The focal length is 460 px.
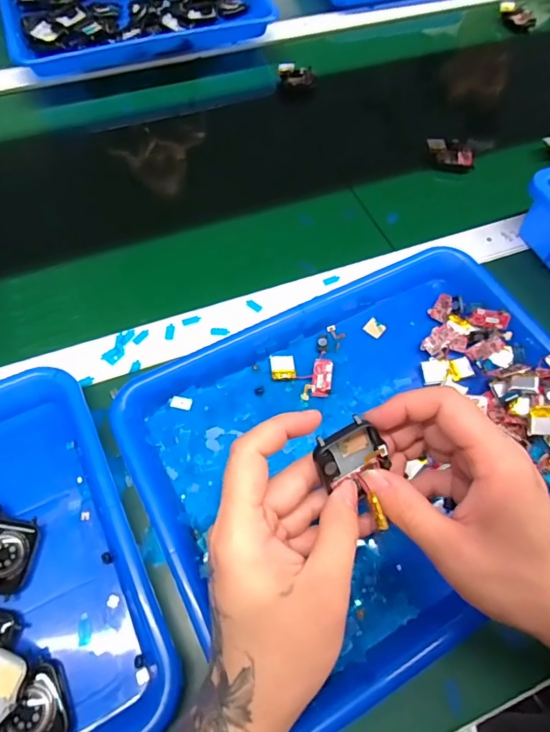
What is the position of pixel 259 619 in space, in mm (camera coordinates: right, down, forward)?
(-7, 108, 194)

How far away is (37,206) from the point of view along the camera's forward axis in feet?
3.30

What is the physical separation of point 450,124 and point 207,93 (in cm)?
91.3

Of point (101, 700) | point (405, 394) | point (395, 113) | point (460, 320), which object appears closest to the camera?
point (405, 394)

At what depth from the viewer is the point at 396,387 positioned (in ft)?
1.22

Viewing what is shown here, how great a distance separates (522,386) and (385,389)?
0.324 feet

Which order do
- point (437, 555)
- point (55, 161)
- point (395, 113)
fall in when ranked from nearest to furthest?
point (437, 555) < point (55, 161) < point (395, 113)

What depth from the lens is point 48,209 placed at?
1021 mm

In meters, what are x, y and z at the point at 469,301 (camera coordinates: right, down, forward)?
(0.170, -0.056, 0.400)

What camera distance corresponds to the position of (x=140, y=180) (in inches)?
40.22

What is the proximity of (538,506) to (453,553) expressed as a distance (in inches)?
1.76

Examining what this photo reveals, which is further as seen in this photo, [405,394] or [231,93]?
[231,93]

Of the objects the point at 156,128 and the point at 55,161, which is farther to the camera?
the point at 55,161

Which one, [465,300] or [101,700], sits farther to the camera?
[465,300]

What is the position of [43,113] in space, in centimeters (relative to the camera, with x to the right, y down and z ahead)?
(-28.0, -30.6, 55.4)

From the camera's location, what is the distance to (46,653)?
27.4 centimetres

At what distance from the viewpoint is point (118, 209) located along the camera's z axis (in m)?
1.05

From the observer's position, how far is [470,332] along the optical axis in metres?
0.38

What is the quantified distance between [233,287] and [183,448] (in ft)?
0.60

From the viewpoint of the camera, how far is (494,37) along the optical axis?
25.45 inches

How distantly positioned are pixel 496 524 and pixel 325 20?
0.69 m

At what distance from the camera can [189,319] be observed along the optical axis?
40.1cm

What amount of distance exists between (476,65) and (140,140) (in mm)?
909
